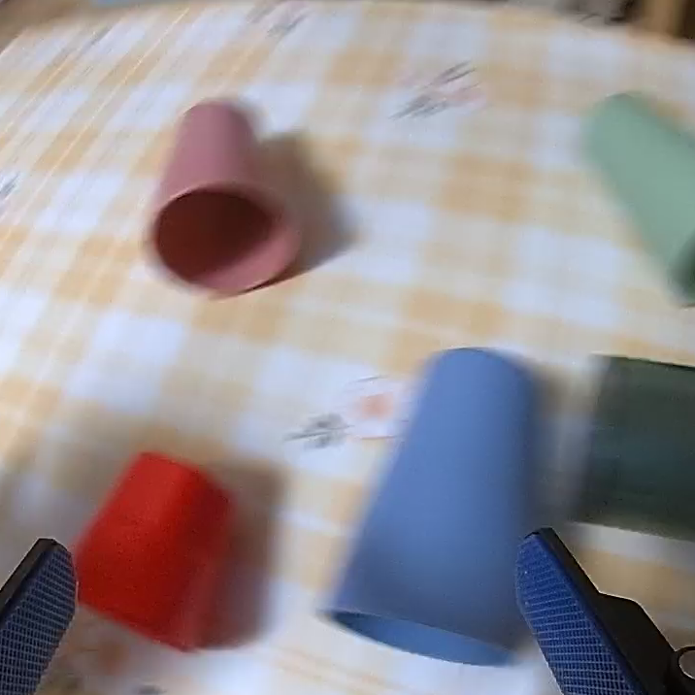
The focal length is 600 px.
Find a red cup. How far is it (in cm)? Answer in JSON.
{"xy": [151, 560], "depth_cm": 20.4}
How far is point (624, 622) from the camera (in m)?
0.079
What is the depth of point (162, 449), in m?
0.284
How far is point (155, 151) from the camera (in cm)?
39.0
